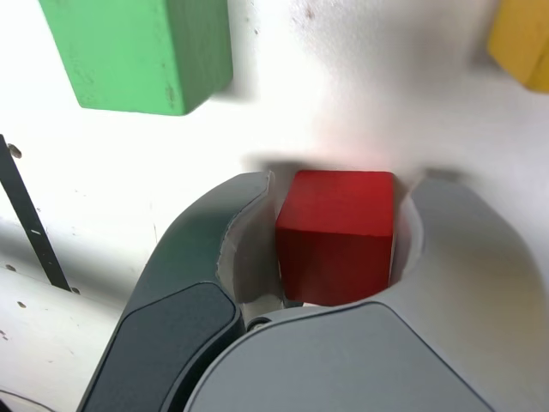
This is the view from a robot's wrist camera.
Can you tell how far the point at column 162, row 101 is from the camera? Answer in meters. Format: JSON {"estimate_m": 0.099}
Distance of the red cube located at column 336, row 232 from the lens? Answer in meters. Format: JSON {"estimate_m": 0.110}
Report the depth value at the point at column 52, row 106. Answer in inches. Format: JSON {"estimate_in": 6.5}
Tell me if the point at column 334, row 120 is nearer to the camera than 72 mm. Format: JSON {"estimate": false}
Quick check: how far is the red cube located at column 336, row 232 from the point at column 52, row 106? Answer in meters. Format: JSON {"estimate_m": 0.153}
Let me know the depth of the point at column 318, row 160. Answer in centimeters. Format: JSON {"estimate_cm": 14.2}
